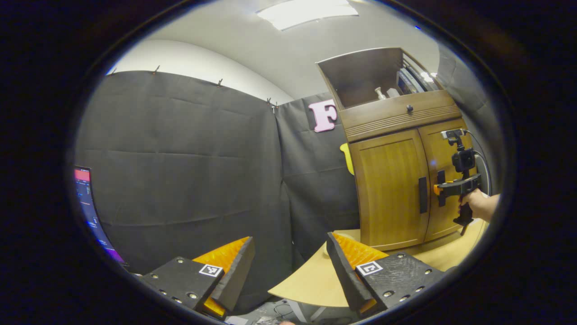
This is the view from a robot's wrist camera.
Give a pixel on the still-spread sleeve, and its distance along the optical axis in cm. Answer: This photo doesn't show any still-spread sleeve.
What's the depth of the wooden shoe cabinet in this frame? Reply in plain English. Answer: Around 31.9 cm.
